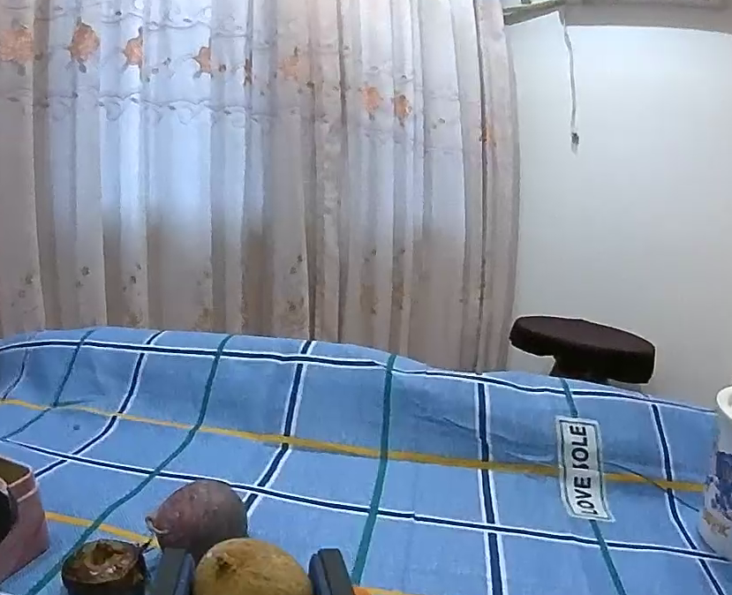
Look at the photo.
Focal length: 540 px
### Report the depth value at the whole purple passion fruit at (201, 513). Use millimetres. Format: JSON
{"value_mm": 234}

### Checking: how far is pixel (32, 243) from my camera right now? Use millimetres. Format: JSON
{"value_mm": 992}

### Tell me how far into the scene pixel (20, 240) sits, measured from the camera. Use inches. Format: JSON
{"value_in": 38.5}

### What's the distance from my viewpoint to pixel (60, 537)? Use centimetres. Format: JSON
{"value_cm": 25.0}

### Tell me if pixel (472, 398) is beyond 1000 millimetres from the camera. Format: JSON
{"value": false}

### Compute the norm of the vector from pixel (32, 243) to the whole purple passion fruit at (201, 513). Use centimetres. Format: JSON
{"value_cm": 100.6}

